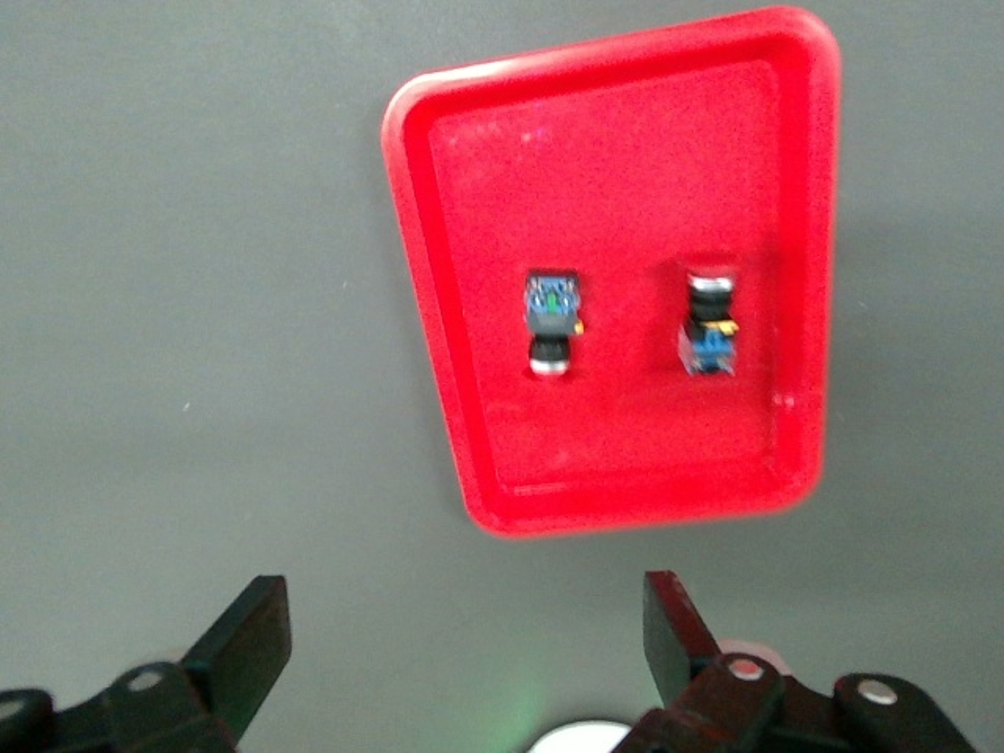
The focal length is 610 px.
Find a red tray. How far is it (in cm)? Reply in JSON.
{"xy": [628, 173], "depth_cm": 39.3}
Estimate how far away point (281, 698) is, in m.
0.610
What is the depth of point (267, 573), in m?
0.543
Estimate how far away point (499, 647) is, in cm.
56.7
